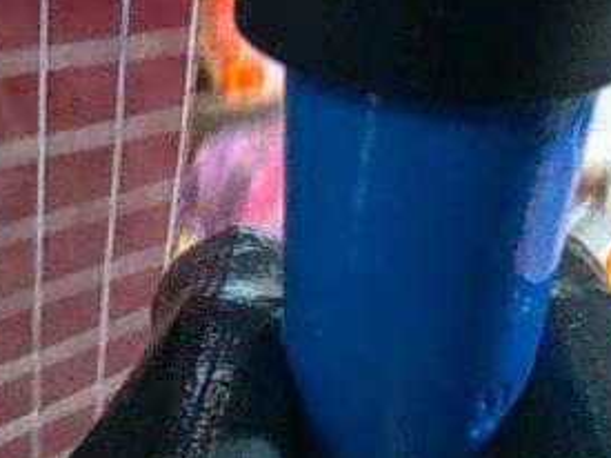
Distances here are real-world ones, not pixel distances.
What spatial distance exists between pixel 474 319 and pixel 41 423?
601mm

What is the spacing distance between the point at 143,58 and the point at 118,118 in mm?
39

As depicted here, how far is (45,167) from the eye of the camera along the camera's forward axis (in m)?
0.52

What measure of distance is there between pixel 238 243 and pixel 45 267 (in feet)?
1.62

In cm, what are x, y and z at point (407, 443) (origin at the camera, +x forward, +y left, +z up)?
(6.5, -0.7, -1.6)

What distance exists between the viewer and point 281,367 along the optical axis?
6.8 centimetres

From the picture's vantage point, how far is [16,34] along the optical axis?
1.514 feet

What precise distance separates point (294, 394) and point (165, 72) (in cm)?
50.1

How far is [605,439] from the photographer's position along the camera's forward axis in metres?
0.06

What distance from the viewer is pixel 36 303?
1.832 ft

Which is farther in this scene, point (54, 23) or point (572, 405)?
point (54, 23)

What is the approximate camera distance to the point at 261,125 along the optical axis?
87.0 cm

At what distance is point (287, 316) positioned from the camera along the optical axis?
0.07 m

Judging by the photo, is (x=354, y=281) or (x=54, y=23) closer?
(x=354, y=281)

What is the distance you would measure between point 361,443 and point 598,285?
0.078 feet

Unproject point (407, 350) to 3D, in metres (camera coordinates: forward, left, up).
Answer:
(0.061, -0.007, -0.008)

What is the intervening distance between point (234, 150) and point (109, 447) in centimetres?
77.4

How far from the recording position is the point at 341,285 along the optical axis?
0.198ft

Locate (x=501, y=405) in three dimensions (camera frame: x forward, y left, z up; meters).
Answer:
(0.066, -0.014, -0.013)

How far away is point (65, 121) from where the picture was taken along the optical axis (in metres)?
0.51
